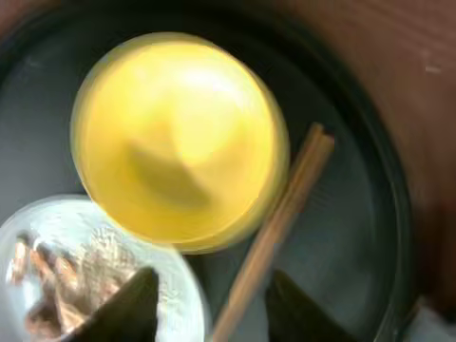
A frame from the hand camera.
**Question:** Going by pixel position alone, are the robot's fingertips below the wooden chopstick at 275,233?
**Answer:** Yes.

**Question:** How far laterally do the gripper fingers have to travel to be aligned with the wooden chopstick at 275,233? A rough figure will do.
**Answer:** 5 cm right.

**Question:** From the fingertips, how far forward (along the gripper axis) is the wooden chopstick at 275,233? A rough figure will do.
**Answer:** 11 cm.

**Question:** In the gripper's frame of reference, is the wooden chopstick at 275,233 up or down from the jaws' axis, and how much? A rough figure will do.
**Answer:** 6 cm down.

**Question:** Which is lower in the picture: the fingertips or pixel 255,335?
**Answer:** Pixel 255,335.

